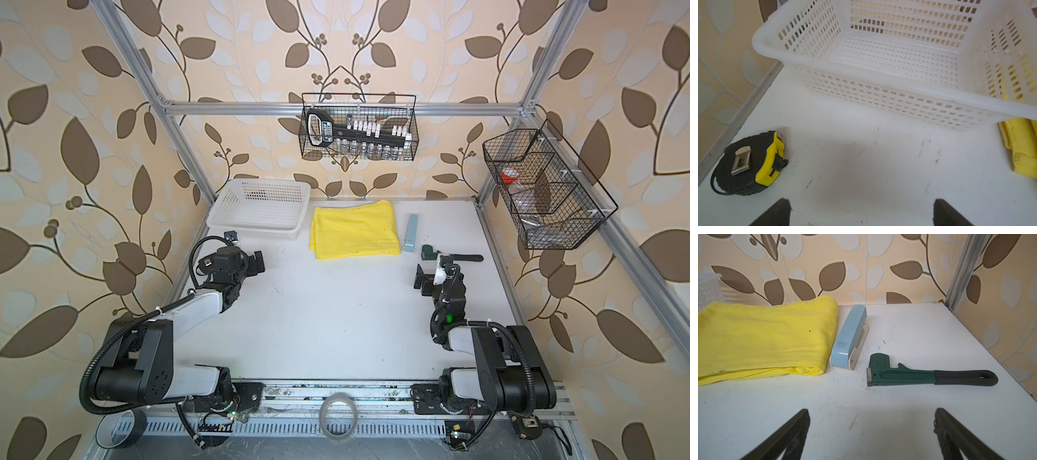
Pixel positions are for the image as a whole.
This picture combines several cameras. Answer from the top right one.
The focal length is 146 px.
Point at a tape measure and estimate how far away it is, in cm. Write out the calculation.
Location: (750, 161)
Endpoints: (740, 139), (755, 193)
Apparent size = sqrt((755 - 740)^2 + (193 - 139)^2) = 56 px
Physical size ≈ 7.1 cm
Distance from the camera = focal length * physical size / apparent size = 146 * 7.1 / 56 = 18.5 cm
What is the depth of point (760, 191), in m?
0.184
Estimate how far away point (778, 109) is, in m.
0.260
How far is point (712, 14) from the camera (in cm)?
23.7
